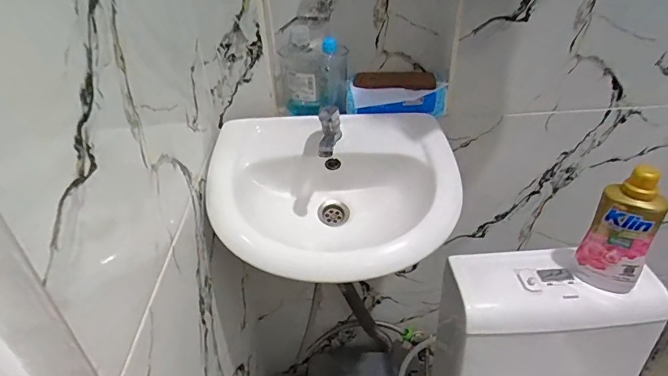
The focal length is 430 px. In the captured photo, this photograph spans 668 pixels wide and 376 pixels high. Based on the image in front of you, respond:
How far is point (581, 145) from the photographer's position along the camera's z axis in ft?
2.903

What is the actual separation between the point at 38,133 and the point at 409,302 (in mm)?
988

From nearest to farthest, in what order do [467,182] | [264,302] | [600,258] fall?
1. [600,258]
2. [467,182]
3. [264,302]

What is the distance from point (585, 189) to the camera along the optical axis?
964 mm

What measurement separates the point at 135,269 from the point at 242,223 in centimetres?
27.2

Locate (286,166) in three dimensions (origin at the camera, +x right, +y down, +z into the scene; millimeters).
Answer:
(-88, -39, 795)

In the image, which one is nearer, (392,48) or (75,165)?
(75,165)

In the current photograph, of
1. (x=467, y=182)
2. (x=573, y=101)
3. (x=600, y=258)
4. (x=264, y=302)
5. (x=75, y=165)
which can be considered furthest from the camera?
(x=264, y=302)

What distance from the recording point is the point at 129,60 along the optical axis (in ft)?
2.421

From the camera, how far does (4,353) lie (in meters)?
0.342

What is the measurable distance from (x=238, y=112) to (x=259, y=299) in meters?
0.542

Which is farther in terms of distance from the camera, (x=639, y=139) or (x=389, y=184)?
(x=639, y=139)

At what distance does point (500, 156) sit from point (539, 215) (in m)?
0.212

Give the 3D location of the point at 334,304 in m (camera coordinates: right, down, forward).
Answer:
(0.002, 0.312, 1.155)

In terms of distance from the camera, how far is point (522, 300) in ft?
2.514

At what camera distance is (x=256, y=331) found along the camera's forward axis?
3.876ft

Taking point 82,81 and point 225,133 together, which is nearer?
point 82,81

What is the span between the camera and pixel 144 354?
0.770 metres

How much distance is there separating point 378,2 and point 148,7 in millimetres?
399

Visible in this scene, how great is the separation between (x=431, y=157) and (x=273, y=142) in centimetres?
28.8

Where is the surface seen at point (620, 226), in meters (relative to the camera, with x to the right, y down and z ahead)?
(0.456, 0.062, 0.689)

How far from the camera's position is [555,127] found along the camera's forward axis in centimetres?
88.8

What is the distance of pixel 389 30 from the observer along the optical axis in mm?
836
